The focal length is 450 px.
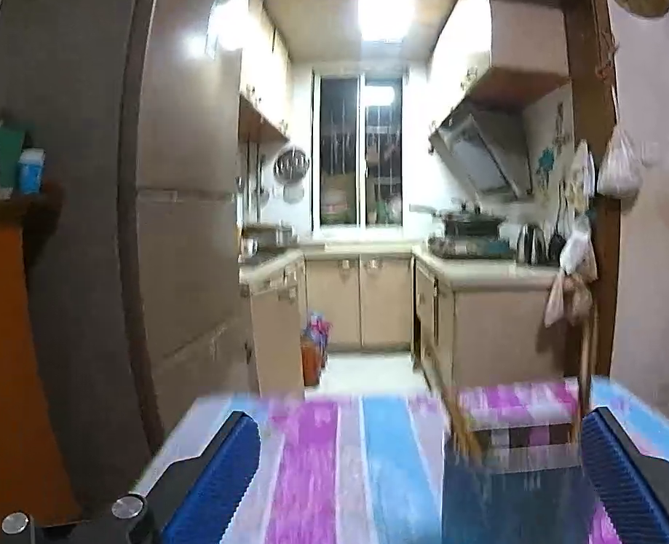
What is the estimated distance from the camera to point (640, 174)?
1.31m

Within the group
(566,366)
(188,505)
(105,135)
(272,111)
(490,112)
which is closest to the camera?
(188,505)

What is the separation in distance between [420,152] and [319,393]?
2102 millimetres

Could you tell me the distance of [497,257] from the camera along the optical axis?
2.24m

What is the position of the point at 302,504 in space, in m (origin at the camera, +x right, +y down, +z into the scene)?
(-0.045, 0.261, 0.463)

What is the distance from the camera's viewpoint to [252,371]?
5.927ft

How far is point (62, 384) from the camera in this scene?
0.89 meters

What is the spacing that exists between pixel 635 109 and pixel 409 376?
2071mm

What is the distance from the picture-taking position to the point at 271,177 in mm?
3586

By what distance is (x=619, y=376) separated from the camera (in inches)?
56.15

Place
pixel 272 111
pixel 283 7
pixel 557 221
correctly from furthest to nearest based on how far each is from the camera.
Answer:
pixel 272 111 → pixel 283 7 → pixel 557 221

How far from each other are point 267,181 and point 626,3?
9.449 ft

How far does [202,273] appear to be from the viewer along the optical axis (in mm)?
1096

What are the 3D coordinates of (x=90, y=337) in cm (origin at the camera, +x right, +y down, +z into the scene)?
(-53.1, 13.2, 85.6)

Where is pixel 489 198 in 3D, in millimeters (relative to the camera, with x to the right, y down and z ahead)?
(1007, -492, 2797)

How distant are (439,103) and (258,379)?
2072 mm

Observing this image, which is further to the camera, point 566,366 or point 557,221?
point 557,221

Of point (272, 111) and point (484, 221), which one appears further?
point (272, 111)

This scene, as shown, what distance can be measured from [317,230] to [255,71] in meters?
1.61

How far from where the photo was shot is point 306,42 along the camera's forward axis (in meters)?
3.04

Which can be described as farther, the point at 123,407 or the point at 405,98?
the point at 405,98

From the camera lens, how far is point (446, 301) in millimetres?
1849

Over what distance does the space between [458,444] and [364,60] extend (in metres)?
3.61
